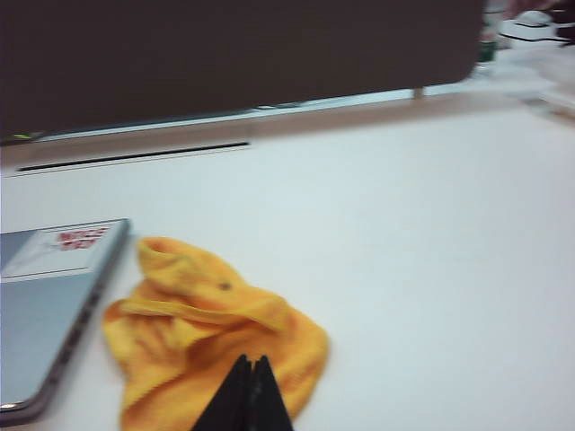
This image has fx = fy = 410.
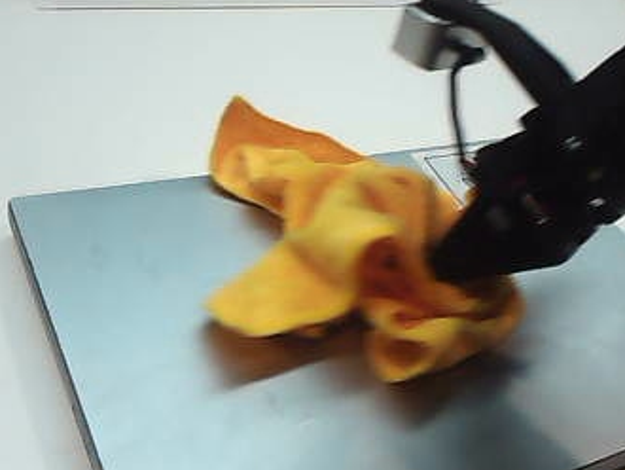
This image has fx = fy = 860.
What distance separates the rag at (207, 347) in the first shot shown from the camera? 27.7 cm
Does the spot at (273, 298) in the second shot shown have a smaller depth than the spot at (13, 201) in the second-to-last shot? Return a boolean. True
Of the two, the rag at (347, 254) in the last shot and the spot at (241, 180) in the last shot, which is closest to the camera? The rag at (347, 254) in the last shot
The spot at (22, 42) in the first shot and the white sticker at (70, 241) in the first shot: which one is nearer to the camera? The white sticker at (70, 241) in the first shot
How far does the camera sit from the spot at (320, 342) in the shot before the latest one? 28.7 cm
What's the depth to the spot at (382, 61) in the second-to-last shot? 69.9 cm
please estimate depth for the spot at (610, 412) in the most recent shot 38.8 cm
